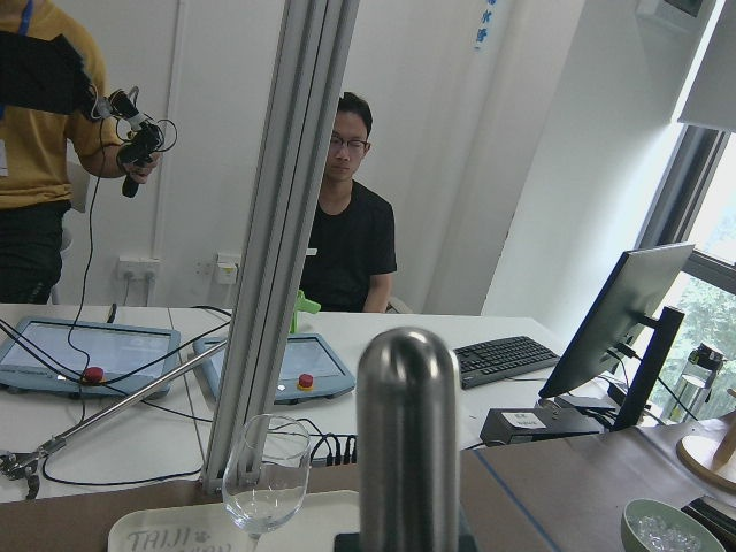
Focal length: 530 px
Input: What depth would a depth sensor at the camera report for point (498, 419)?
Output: 1.05 m
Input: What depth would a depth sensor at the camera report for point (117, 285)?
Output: 2.46 m
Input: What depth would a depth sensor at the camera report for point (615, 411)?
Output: 1.29 m
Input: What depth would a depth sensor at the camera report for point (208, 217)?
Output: 2.51 m
